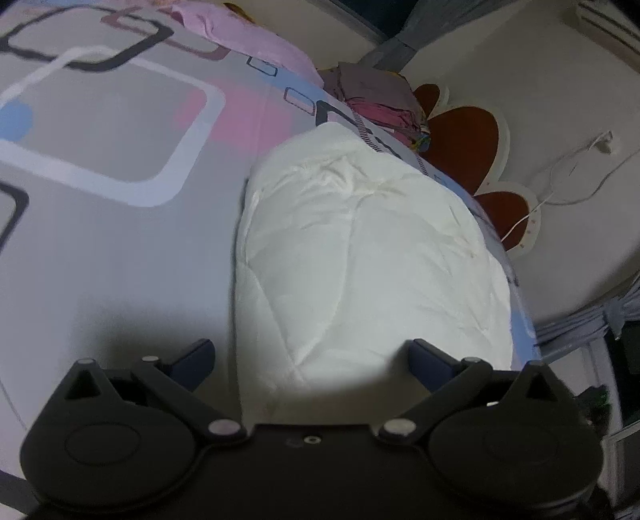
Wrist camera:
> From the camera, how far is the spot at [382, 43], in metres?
Roughly 1.483 metres
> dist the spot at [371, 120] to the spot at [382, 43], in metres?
Roughly 0.801 metres
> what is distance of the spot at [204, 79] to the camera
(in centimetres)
Roughly 33.1 centimetres
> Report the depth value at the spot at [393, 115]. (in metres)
Roughly 1.305 metres
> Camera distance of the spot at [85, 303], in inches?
Roughly 5.7 inches
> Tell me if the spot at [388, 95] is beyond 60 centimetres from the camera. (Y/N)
Y
